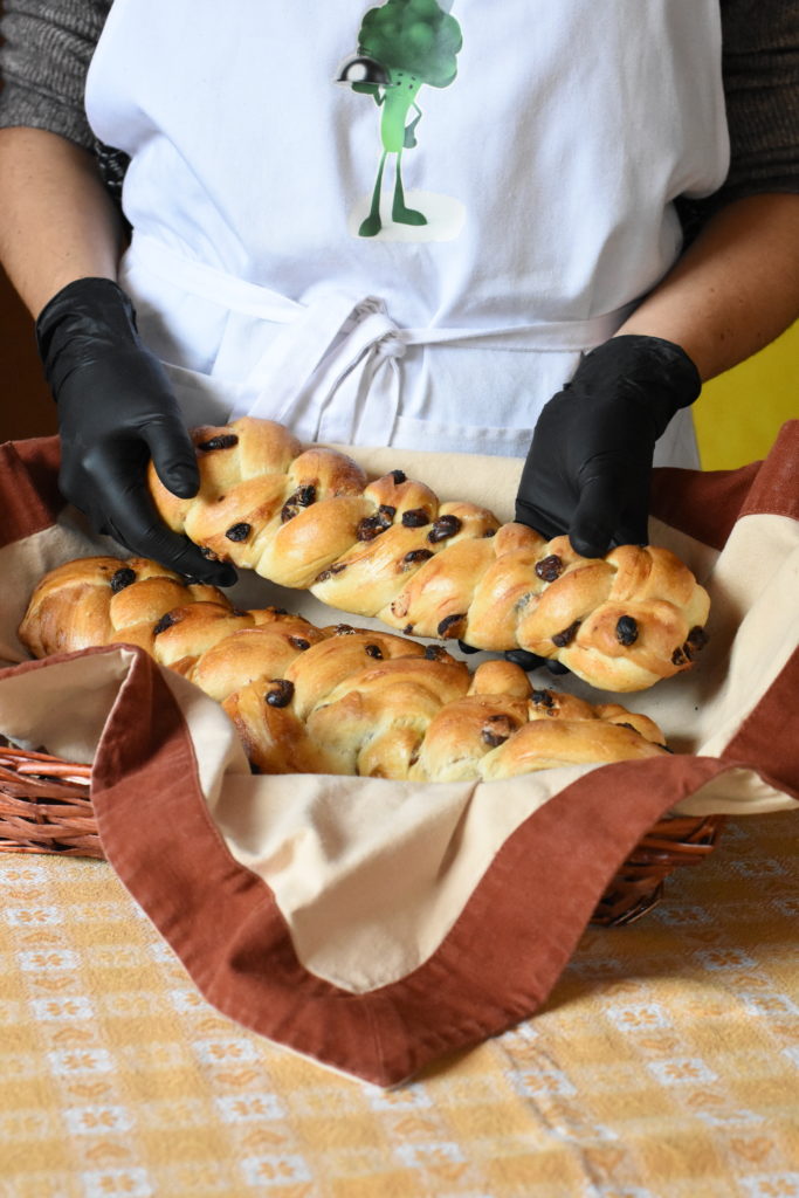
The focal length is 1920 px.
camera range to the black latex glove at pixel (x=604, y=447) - 1.099 m.
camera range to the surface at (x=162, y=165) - 1.208 m.
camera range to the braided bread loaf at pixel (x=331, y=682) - 1.025 m.
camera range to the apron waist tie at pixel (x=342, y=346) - 1.175 m.
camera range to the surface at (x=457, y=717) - 0.982 m.
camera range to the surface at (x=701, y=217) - 1.306 m.
